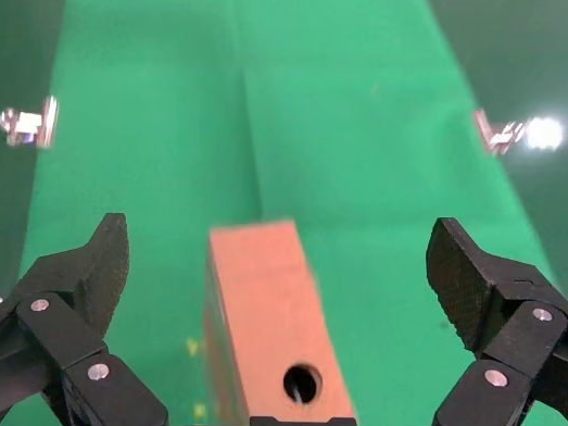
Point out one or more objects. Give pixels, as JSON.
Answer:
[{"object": "box", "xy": [266, 317]}]

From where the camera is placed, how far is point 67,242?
532mm

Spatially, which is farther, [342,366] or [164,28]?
[164,28]

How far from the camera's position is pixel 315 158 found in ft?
2.037

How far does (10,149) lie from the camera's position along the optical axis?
591 mm

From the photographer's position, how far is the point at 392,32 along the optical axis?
2.483 feet

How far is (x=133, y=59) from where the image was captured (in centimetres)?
68.2

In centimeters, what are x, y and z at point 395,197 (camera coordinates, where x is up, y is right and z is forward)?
(2.0, 13.8, 60.2)

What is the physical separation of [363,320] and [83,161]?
0.393 metres

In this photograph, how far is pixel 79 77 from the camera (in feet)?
2.161

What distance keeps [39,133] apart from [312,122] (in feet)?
1.204

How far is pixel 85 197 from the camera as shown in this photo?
1.847 feet

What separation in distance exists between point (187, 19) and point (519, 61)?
0.520m

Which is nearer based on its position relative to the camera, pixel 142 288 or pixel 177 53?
pixel 142 288

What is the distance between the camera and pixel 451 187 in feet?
2.023

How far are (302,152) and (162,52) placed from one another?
27.0 cm

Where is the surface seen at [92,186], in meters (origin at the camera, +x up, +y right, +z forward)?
(0.033, -0.238, 0.572)
